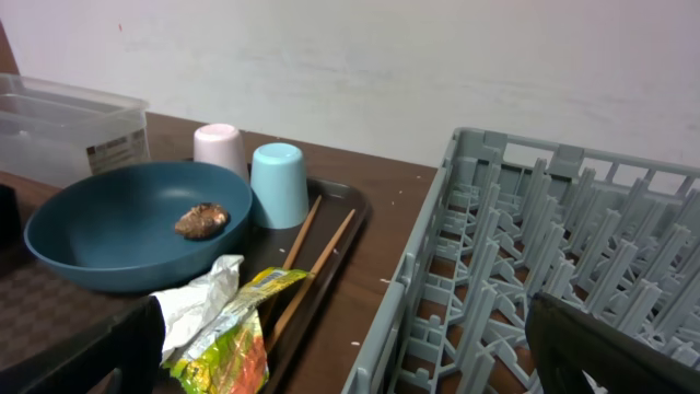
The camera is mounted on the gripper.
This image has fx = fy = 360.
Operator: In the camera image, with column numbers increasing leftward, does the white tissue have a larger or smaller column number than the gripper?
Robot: larger
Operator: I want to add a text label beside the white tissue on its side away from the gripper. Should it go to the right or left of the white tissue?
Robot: left
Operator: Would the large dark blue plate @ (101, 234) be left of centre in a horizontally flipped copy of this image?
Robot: no
